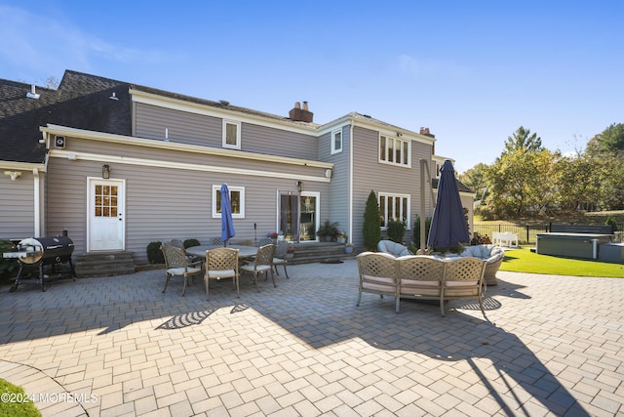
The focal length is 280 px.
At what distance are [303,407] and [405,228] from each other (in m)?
12.1

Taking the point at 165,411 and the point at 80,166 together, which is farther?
the point at 80,166

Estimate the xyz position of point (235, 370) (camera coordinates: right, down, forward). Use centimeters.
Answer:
(-83, 176, 304)

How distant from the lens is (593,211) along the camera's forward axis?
32469 mm

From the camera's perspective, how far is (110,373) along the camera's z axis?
2967 millimetres

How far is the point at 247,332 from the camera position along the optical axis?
13.4 feet

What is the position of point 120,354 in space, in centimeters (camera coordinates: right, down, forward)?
(-231, 176, 338)

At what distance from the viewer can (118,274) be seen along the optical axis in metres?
7.97

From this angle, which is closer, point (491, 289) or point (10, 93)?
point (491, 289)

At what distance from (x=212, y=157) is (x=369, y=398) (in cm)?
947

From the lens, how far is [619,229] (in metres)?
16.0

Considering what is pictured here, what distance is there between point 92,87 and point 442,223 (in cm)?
1563

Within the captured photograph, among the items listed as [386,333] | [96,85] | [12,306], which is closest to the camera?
[386,333]

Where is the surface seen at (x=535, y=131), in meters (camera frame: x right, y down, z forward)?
(34.73, -11.95, 43.56)

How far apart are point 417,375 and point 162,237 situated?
8.93 metres

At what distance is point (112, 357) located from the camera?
3303 millimetres

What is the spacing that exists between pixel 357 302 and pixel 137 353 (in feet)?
11.9

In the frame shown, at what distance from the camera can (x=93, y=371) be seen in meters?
3.00

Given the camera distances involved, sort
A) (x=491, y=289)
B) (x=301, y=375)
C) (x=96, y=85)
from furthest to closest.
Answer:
(x=96, y=85) > (x=491, y=289) > (x=301, y=375)

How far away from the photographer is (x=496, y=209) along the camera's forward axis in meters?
29.5

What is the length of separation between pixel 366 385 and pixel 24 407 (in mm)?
3003

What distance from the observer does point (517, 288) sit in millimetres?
6754

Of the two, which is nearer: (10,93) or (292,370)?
(292,370)
